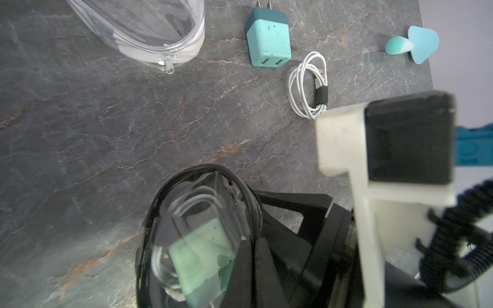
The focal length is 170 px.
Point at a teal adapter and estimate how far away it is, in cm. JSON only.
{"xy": [267, 29], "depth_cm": 17.2}
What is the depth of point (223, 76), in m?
0.178
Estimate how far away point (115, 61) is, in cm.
13.9
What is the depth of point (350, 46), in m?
0.274
